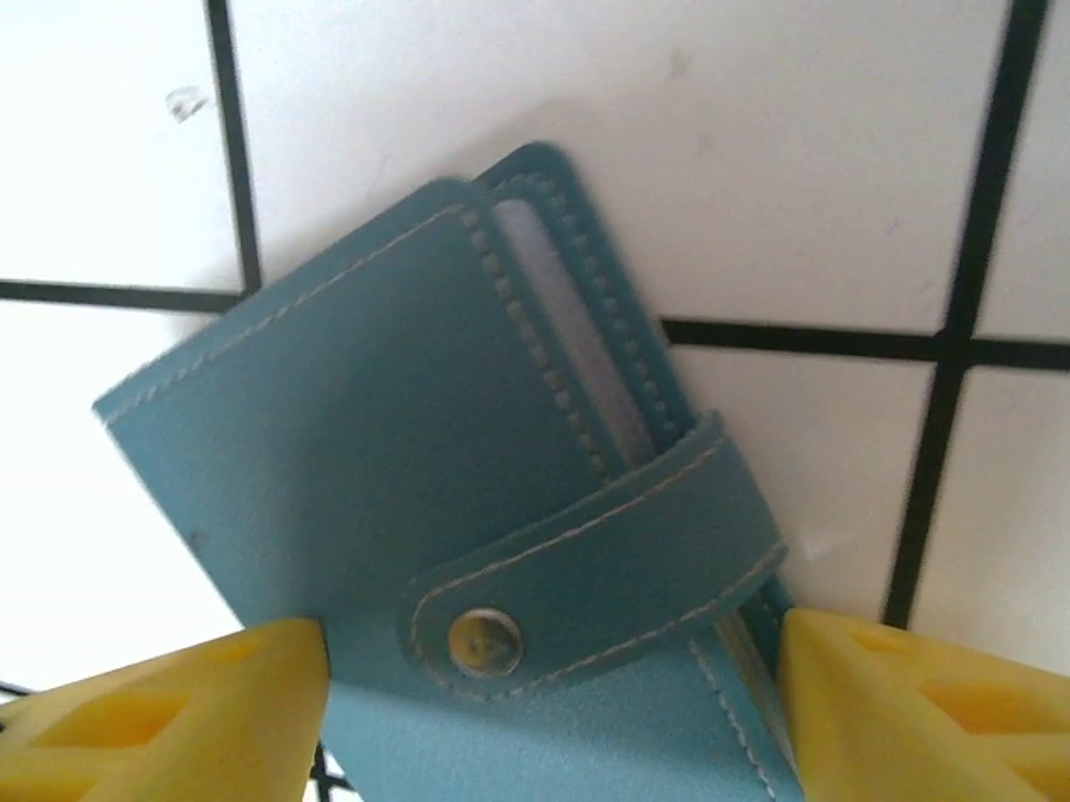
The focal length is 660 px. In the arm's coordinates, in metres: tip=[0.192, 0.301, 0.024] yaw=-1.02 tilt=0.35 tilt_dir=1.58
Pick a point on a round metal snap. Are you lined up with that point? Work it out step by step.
Round metal snap: at (485, 640)
Going straight down, the gripper lands at: (549, 651)
Gap right in the picture ≈ -0.004 m
Gap up in the picture ≈ 0.008 m
Picture right, in the arm's axes = (cos(yaw), sin(yaw)) = (cos(-1.02), sin(-1.02)) = (0.523, -0.852)
Picture up, in the arm's axes = (-sin(yaw), cos(yaw)) = (0.852, 0.523)
Move = gap right · picture right + gap up · picture up = -0.004 · (0.523, -0.852) + 0.008 · (0.852, 0.523) = (0.005, 0.008) m
Goal = tip + move = (0.192, 0.301) + (0.005, 0.008) = (0.197, 0.309) m
Distance to move = √(0.005² + 0.008²) = 0.009 m
Lined up (within 0.02 m)? 0.009 < 0.02, so yes
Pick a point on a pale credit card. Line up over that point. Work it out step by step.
Pale credit card: at (577, 326)
Going straight down, the gripper lands at: (549, 651)
Gap right in the picture ≈ 0.004 m
Gap up in the picture ≈ 0.046 m
Picture right, in the arm's axes = (cos(yaw), sin(yaw)) = (cos(-1.02), sin(-1.02)) = (0.523, -0.852)
Picture up, in the arm's axes = (-sin(yaw), cos(yaw)) = (0.852, 0.523)
Move = gap right · picture right + gap up · picture up = 0.004 · (0.523, -0.852) + 0.046 · (0.852, 0.523) = (0.041, 0.021) m
Goal = tip + move = (0.192, 0.301) + (0.041, 0.021) = (0.233, 0.322) m
Distance to move = √(0.041² + 0.021²) = 0.046 m
Lined up already (within 0.02 m)? 0.046 ≥ 0.02, so no
